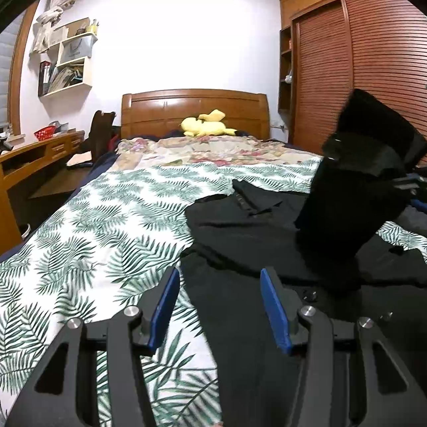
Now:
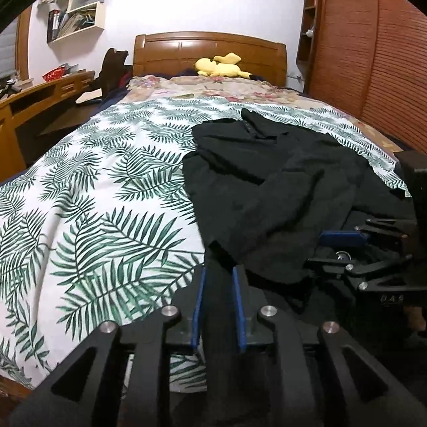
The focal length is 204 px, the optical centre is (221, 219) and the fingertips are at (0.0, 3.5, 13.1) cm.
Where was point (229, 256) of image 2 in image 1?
[241, 372]
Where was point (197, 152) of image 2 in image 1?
[194, 248]
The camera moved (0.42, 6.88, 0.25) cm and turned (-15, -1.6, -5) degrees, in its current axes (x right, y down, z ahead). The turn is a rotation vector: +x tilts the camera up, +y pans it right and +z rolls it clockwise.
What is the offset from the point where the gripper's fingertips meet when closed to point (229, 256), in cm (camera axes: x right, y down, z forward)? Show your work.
Same point in image 1: (241, 372)
Lens distortion: too large to triangulate
Depth by eye ≈ 15.5 cm
Right of the camera = (x - centre x) · depth / focal length = (229 - 221) · 15.5 / 204 = 0.6 cm
Down from the camera = (y - centre y) · depth / focal length = (256 - 219) · 15.5 / 204 = 2.8 cm
From the fingertips = (right, down, depth) - fingertips = (0.6, 2.8, 15.5) - (0.0, 3.5, 13.1) = (0.6, -0.7, 2.4) cm
Would closing now pinch that exact spot? no
